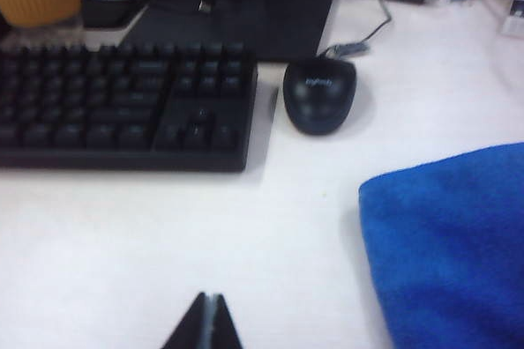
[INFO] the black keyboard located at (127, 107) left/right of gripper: left
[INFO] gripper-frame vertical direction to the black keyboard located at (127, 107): down
